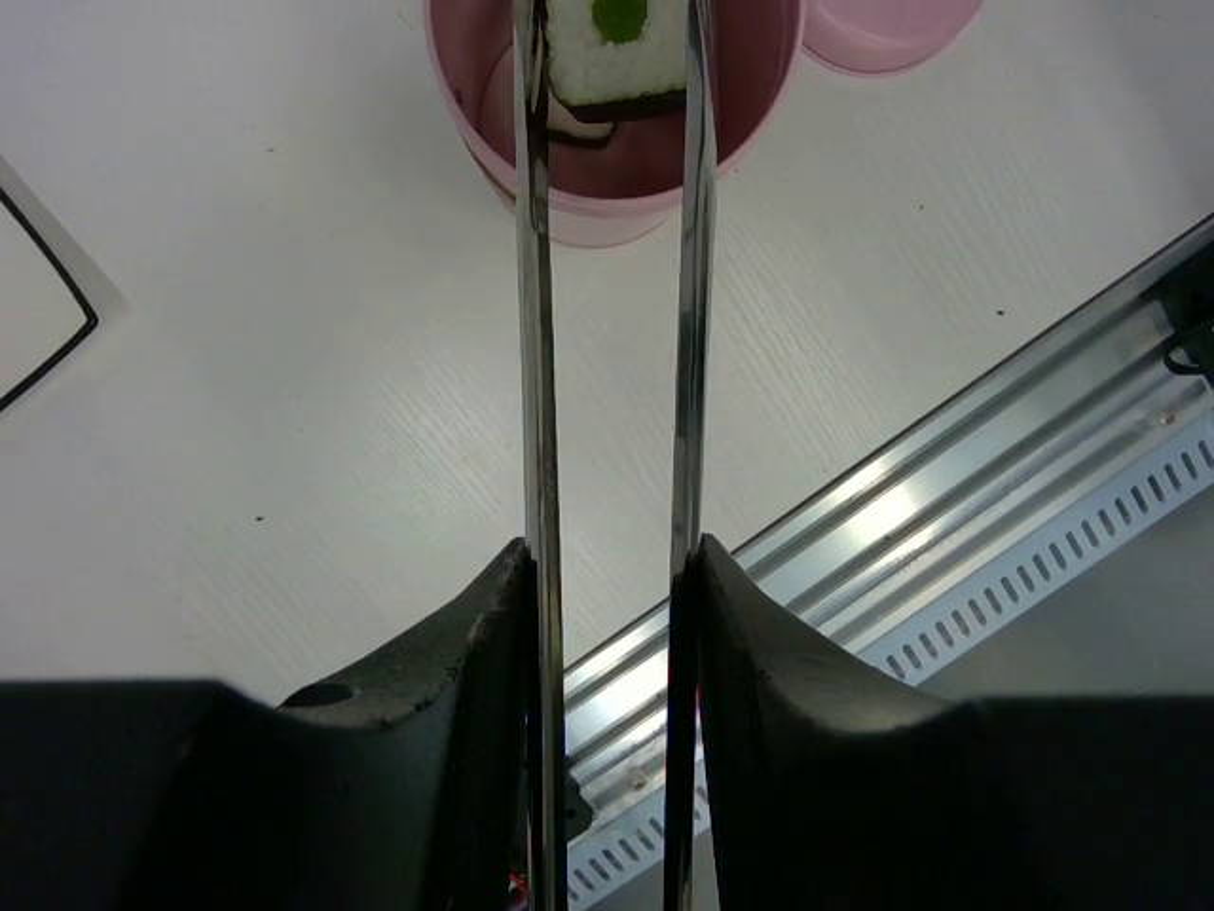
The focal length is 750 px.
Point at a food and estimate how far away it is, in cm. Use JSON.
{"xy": [617, 67], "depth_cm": 13.3}
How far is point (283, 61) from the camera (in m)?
0.332
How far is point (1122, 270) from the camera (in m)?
0.387
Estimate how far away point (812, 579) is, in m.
0.407
